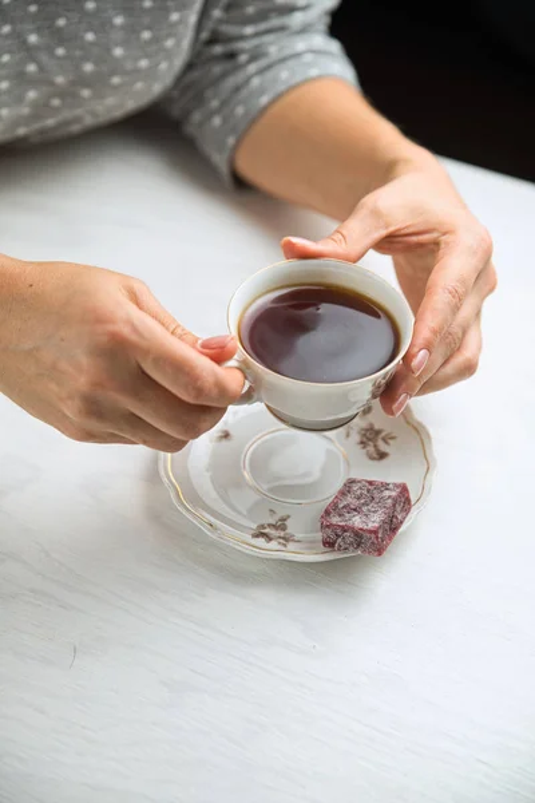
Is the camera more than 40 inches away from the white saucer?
No
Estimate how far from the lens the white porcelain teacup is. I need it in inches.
Approximately 25.5 inches.
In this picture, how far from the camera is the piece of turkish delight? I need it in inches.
The depth is 26.7 inches.
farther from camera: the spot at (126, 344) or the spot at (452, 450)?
The spot at (452, 450) is deeper.
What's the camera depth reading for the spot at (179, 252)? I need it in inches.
Around 34.0 inches.
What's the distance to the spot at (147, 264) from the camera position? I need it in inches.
About 33.5 inches.
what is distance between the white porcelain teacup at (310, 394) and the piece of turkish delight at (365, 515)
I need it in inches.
2.8 inches or so.
